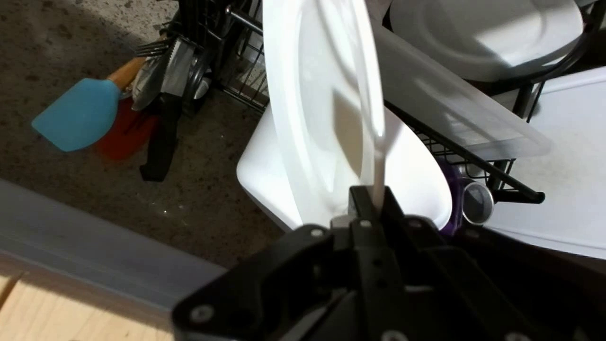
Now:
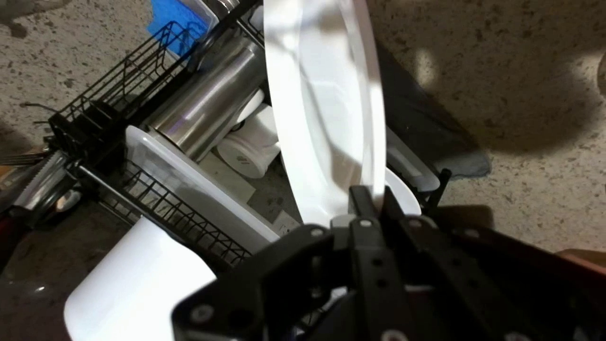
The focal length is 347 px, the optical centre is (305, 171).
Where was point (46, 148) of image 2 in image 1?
[164, 37]
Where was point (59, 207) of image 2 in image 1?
[195, 95]
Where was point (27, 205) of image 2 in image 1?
[172, 92]
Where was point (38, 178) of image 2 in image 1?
[171, 66]
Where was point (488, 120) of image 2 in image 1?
out of view
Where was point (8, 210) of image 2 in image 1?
[158, 96]
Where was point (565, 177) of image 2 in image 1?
out of view
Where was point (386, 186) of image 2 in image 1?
moved
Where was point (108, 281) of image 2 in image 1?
[276, 138]
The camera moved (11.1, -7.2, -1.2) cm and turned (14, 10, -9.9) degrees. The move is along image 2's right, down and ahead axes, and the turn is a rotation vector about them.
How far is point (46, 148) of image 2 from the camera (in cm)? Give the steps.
Match in image 1: (164, 37)
Lens distortion: small
Corrected for the turn = (164, 37) rotated by (-14, -10, 9.9) degrees = (120, 93)
Shift in x = 120 - 46 = 74 px
Pixels from centre = 120 - 305 = -185 px
Depth = (focal length · move right - pixels from centre · move ahead) / shift = (347 · 11.1 - (-185) · (-1.2)) / 74 = (3851.7 - 222) / 74 = 3629.7 / 74 = 49.0 cm
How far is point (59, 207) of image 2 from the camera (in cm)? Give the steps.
Match in image 1: (195, 95)
Lens distortion: small
Corrected for the turn = (195, 95) rotated by (-14, -10, 9.9) degrees = (137, 155)
Shift in x = 137 - 59 = 78 px
Pixels from centre = 137 - 305 = -168 px
Depth = (focal length · move right - pixels from centre · move ahead) / shift = (347 · 11.1 - (-168) · (-1.2)) / 78 = (3851.7 - 201.6) / 78 = 3650.1 / 78 = 46.8 cm
